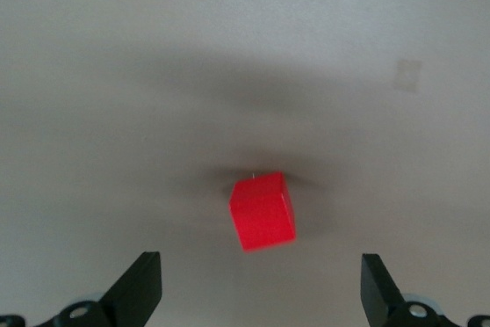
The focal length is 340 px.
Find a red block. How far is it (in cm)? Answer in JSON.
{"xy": [262, 214], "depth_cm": 29.0}
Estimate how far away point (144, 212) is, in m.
0.356
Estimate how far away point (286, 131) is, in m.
0.331
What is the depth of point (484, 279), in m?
0.382
